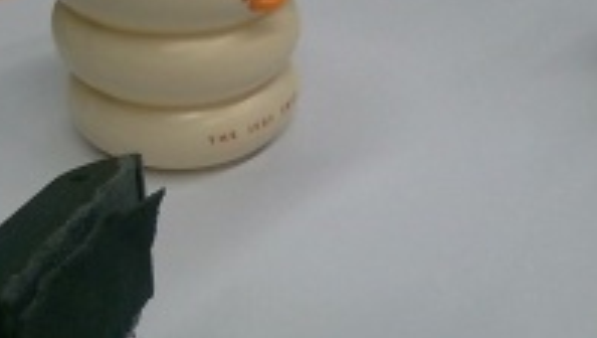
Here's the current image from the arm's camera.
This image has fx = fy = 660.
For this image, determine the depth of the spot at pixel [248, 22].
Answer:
I'd say 253mm.
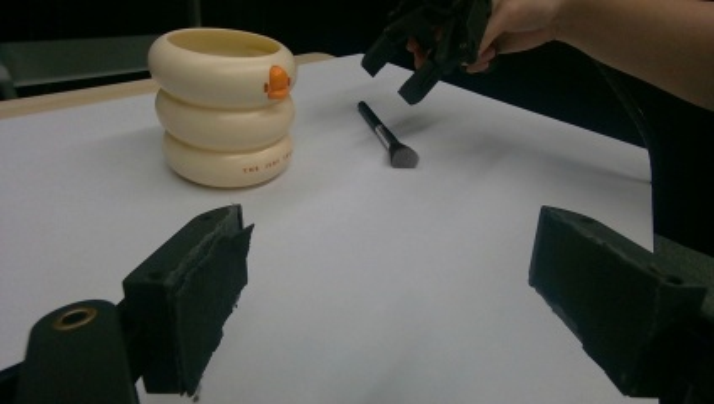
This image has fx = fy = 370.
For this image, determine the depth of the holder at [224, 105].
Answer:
I'd say 242mm.
